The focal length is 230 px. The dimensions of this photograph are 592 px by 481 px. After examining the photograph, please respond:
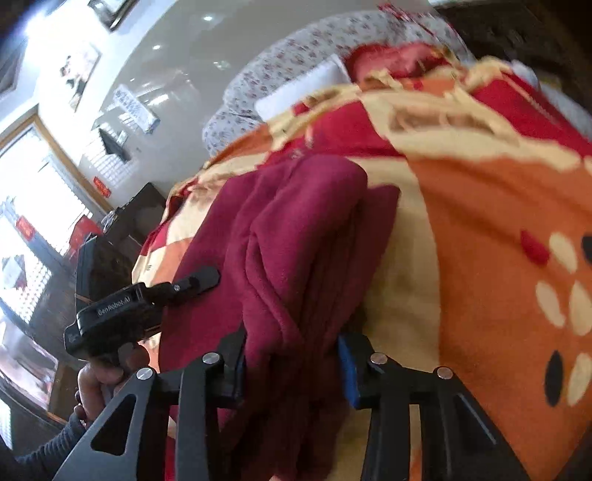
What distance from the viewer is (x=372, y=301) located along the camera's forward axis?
0.152m

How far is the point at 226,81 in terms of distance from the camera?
99.8 centimetres

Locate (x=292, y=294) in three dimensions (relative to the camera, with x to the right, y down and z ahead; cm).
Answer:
(0.0, 1.7, 10.1)

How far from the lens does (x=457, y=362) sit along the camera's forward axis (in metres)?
0.096

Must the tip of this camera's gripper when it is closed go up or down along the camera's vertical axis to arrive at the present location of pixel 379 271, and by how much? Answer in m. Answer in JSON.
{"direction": "up", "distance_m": 0.025}

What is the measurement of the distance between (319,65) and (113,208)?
101.84 inches

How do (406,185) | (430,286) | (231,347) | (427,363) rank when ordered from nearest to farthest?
(231,347) < (427,363) < (430,286) < (406,185)

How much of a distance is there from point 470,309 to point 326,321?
0.097 meters

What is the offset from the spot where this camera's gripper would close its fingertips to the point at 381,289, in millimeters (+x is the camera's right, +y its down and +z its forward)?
(63, -12, 24)

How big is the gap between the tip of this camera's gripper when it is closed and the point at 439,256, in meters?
0.112

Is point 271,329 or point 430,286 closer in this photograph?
point 271,329

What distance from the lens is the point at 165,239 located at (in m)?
0.516

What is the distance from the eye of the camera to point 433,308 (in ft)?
0.412

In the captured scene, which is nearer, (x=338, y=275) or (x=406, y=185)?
(x=338, y=275)

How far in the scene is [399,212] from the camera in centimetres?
17.5

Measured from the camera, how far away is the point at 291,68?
69.5 cm

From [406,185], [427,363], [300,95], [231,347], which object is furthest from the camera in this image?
[300,95]

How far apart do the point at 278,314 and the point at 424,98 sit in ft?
1.415

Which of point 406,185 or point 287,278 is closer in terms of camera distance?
point 287,278

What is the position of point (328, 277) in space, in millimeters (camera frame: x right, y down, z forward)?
(18, 11, 113)

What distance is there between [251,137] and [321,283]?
0.581 m

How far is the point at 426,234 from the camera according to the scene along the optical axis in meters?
0.155

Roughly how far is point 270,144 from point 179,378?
0.579 metres

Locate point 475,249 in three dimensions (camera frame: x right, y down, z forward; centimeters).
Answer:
(13.4, -0.4, 12.6)

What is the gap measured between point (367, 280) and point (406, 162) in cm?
15.2

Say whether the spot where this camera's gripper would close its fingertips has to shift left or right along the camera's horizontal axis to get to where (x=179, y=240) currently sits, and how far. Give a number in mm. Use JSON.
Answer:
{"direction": "left", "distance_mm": 250}

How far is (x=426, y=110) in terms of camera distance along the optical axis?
0.921ft
